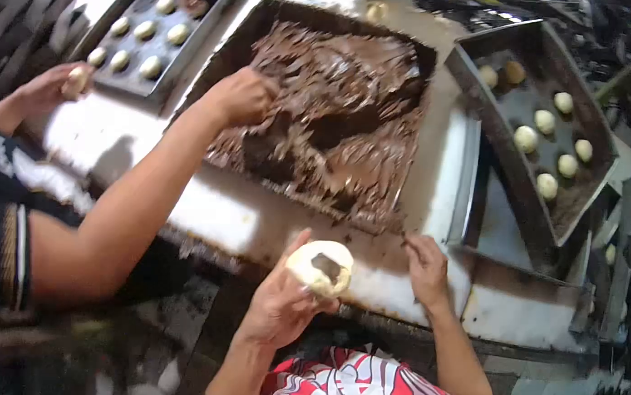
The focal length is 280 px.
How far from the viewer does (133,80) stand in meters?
0.541

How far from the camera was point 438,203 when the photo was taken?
502mm

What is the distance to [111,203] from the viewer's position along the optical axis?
23.9cm

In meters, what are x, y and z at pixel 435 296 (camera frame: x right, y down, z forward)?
(0.182, 0.150, 0.382)

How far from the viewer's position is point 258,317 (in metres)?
0.292

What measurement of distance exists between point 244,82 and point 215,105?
6.3 cm

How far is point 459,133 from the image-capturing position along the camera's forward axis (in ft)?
1.710

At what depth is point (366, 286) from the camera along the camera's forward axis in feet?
1.544

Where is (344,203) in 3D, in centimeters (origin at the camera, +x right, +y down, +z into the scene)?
(4.6, 1.0, 44.3)

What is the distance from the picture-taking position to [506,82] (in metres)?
0.446

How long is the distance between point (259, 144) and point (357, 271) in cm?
27.4

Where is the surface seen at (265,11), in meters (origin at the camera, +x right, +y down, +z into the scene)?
(-0.103, -0.415, 0.526)

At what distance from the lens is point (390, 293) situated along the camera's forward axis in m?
0.466

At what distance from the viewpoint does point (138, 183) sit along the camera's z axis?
25.9 cm
